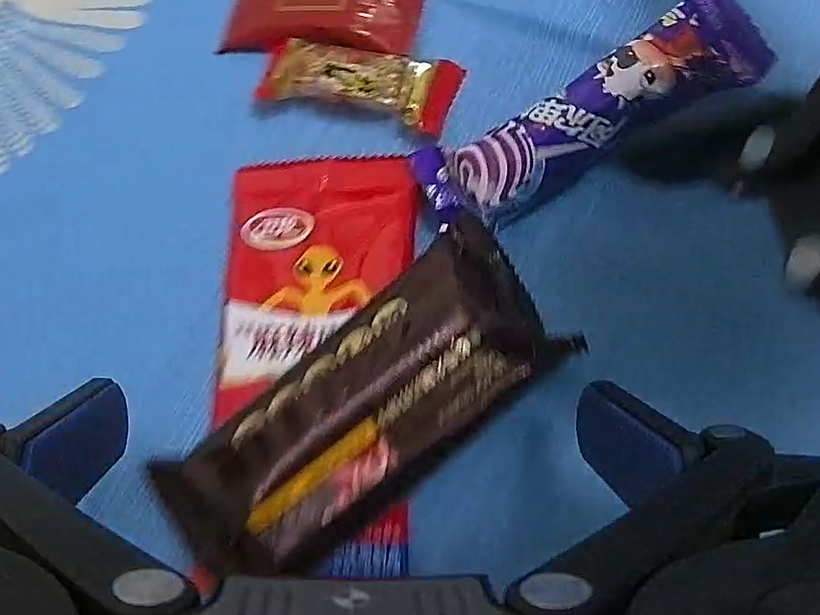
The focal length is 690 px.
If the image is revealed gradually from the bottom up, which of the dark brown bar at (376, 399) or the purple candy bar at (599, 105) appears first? The dark brown bar
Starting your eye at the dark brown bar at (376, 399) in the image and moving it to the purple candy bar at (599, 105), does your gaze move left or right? Right
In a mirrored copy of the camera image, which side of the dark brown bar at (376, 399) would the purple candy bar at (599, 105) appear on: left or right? Left
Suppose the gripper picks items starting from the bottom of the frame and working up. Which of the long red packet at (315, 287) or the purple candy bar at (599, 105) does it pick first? The long red packet
